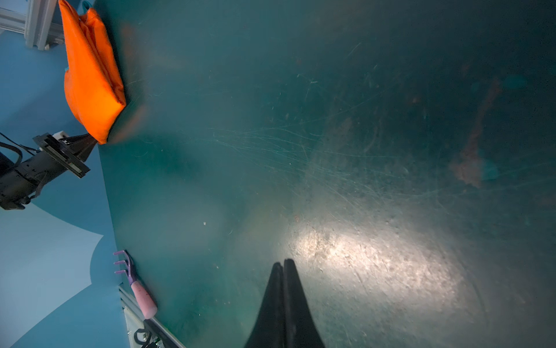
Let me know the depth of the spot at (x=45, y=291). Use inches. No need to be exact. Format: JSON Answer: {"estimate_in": 20}
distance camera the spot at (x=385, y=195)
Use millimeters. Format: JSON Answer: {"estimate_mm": 145}
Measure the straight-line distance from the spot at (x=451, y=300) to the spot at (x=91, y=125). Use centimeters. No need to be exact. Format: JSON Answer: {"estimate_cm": 64}
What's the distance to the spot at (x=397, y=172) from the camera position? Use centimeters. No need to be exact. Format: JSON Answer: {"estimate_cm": 14}
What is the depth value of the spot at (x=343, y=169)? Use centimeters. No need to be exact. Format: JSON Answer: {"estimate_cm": 16}
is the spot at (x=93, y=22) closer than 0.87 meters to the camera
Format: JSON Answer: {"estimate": true}
